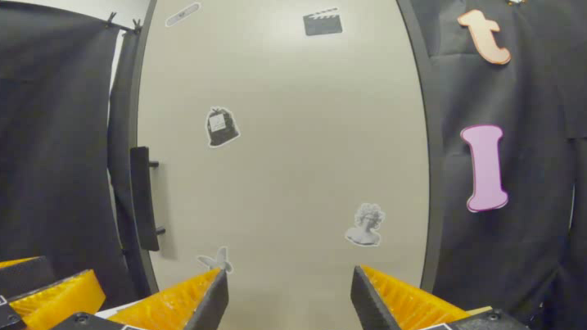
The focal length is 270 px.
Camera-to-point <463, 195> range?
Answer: 0.778 meters
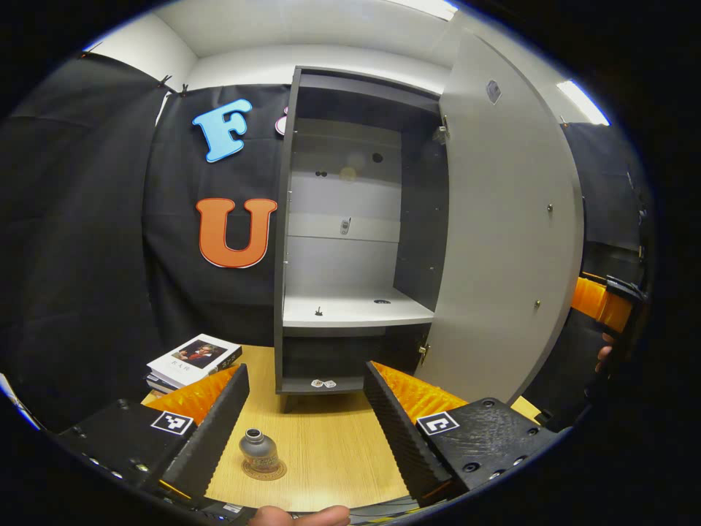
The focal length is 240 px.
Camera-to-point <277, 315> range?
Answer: 0.395 meters
